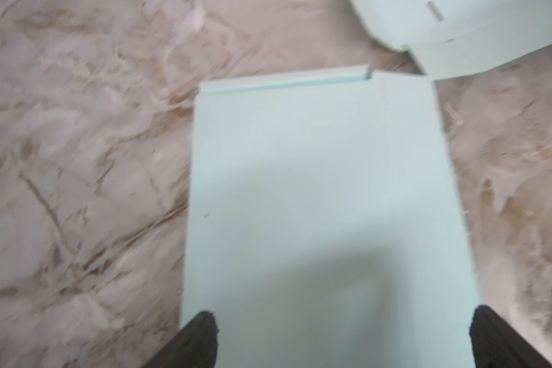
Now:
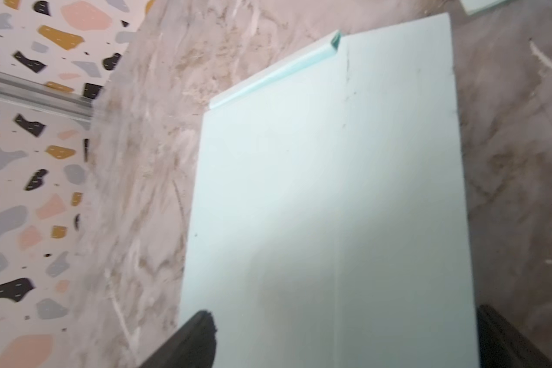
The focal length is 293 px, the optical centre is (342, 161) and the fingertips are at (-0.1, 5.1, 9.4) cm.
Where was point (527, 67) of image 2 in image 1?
[444, 115]
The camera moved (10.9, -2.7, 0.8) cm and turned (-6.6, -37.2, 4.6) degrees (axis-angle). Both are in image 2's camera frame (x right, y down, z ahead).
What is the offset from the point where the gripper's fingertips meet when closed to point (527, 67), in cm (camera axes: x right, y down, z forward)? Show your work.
Same point in image 1: (444, 115)
Lens distortion: small
Without the rotation = (444, 115) rotated by (6.6, 37.2, -4.6) degrees = (785, 5)
Shift in x = 785 − 527 = 258 px
Pixels from centre = 785 − 342 = 443 px
Depth = (focal length × move right − pixels from centre × move ahead) ÷ shift = (293 × 10.9 − 443 × 0.8) ÷ 258 = (3193.7 − 354.4) ÷ 258 = 2839.3 ÷ 258 = 11.0 cm
Right of the camera ≈ 6.9 cm
Down from the camera ≈ -3.3 cm
From the fingertips = (right, down, depth) − fingertips = (6.9, -3.3, 11.0) − (-0.1, 5.1, 9.4) = (7.0, -8.4, 1.6) cm
Between the fingers? no
